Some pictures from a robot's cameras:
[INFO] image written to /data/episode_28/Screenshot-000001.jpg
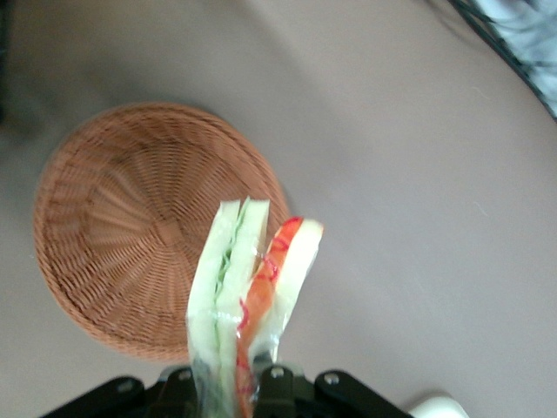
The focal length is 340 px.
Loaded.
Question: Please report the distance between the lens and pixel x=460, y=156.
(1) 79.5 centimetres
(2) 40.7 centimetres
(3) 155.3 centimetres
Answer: 2

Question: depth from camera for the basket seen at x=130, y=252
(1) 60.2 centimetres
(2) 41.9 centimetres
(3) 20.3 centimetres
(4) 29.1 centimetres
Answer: 2

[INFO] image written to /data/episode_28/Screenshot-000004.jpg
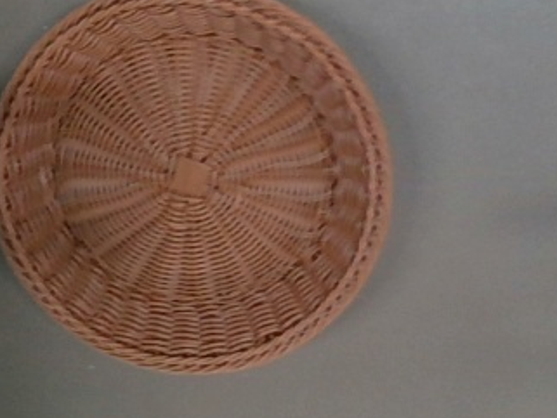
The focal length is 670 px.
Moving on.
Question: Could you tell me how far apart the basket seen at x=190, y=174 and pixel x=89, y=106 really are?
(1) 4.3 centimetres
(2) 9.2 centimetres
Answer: 2

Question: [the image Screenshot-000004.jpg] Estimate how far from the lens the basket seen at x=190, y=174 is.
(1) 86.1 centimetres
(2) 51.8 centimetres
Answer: 2

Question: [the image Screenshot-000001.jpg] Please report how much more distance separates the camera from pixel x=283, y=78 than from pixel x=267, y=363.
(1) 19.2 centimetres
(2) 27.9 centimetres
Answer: 2

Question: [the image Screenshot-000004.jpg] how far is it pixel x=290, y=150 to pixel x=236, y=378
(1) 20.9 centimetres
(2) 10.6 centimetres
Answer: 1

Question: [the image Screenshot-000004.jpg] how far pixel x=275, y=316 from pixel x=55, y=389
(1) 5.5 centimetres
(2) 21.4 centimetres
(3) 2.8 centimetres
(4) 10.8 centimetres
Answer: 2

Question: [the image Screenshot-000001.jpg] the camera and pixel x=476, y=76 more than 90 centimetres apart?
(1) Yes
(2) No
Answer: 2

